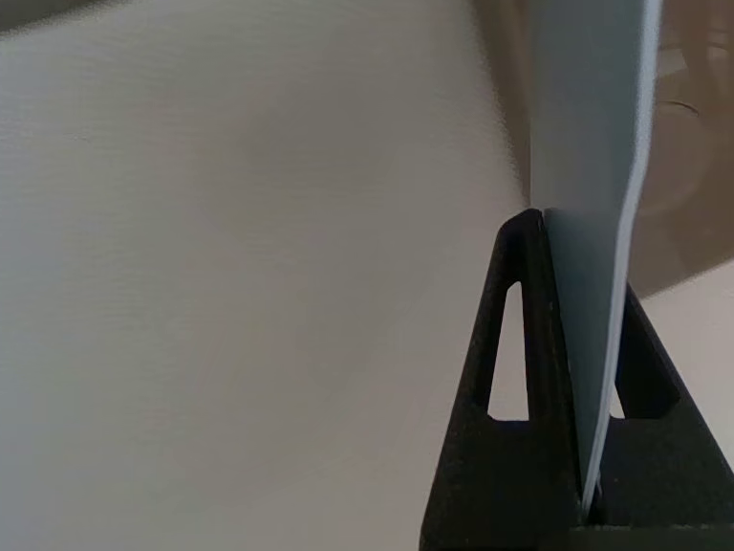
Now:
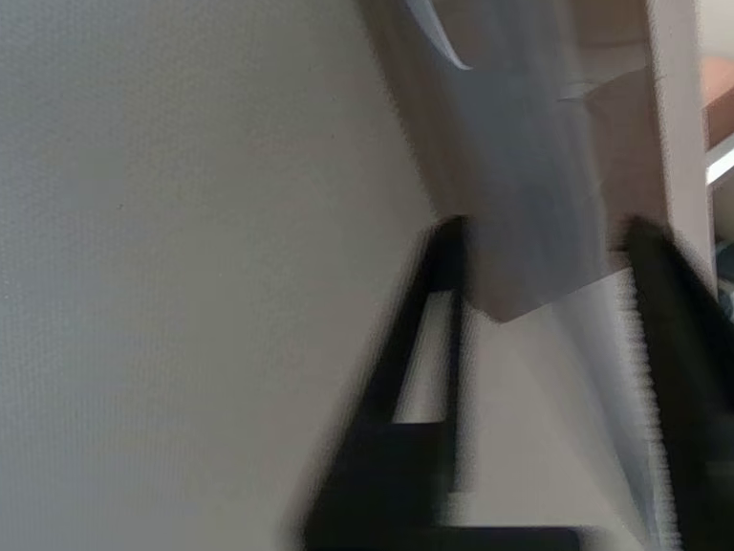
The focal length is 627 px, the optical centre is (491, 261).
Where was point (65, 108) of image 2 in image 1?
[202, 91]
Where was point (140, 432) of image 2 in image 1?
[238, 411]
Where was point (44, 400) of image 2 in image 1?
[154, 375]
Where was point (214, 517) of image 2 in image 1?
[297, 499]
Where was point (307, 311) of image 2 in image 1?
[402, 297]
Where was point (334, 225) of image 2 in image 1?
[435, 212]
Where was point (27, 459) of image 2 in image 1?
[133, 433]
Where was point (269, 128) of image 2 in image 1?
[385, 116]
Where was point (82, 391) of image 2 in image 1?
[189, 368]
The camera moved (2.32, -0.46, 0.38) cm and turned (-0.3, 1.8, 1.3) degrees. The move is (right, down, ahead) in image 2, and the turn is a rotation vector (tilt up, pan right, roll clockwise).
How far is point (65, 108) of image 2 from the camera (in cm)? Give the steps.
In image 1: (202, 91)
Lens distortion: small
Without the rotation = (202, 91) rotated by (0.3, -1.8, -1.3) degrees = (173, 92)
Parallax in x = 173 - 65 = 108 px
Pixels from centre = 173 - 491 = -318 px
Depth = (focal length × move right - pixels from centre × move ahead) / parallax = (627 × 2.32 - (-318) × 0.38) / 108 = (1454.64 - (-120.84)) / 108 = 1575.48 / 108 = 14.6 cm
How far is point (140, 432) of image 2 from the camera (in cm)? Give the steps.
In image 1: (238, 411)
Lens distortion: small
Without the rotation = (238, 411) rotated by (0.3, -1.8, -1.3) degrees = (219, 415)
Parallax in x = 219 - 140 = 79 px
Pixels from centre = 219 - 491 = -272 px
Depth = (focal length × move right - pixels from centre × move ahead) / parallax = (627 × 2.32 - (-272) × 0.38) / 79 = (1454.64 - (-103.36)) / 79 = 1558 / 79 = 19.7 cm
